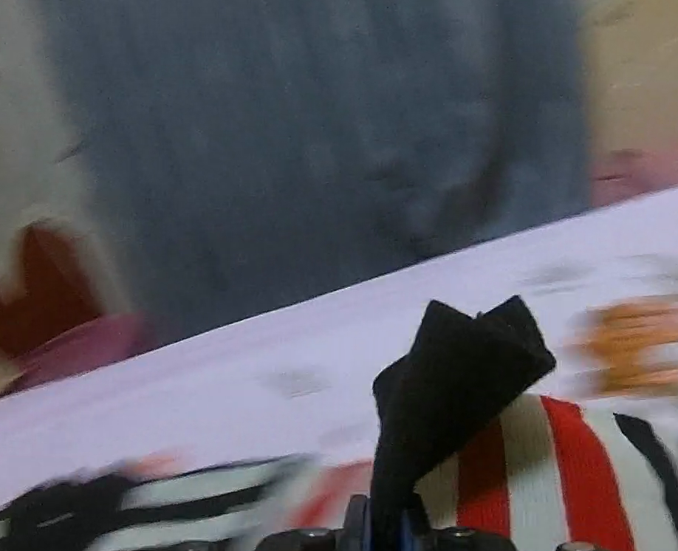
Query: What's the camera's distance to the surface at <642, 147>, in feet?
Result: 4.8 ft.
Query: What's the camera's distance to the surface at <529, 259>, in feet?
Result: 1.5 ft.
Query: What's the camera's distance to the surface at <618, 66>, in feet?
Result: 4.6 ft.
